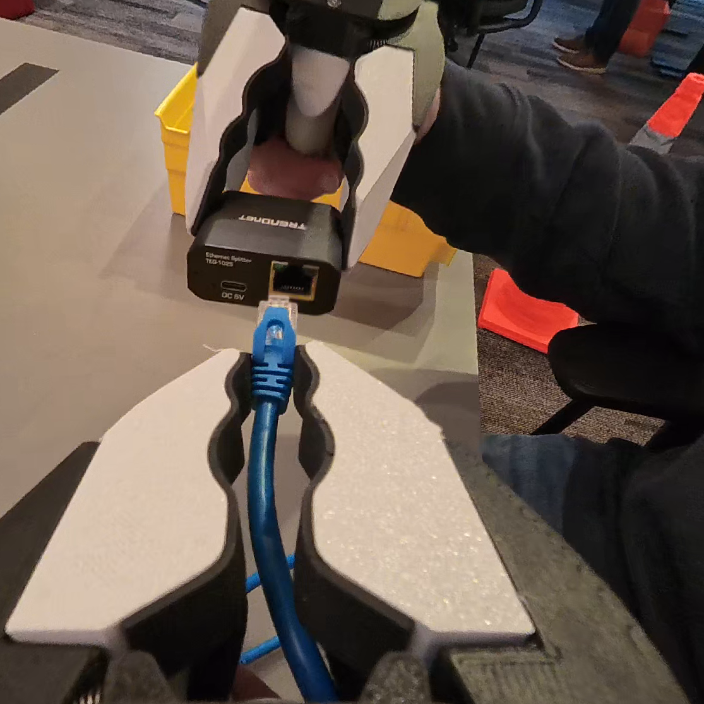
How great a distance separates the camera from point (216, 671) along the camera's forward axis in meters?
0.254

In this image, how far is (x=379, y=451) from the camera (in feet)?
0.301

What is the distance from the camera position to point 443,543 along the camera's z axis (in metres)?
0.075

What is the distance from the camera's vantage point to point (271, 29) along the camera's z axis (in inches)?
8.67

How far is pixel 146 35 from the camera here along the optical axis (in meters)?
2.521

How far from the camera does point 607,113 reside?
3258mm

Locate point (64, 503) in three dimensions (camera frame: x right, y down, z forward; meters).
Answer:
(-0.046, 0.024, 0.072)

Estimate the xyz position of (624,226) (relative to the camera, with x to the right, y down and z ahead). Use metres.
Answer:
(0.173, -0.079, 0.384)

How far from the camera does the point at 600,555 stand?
0.367 meters

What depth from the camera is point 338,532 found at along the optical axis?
0.074m

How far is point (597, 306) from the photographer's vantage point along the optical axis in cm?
41.6
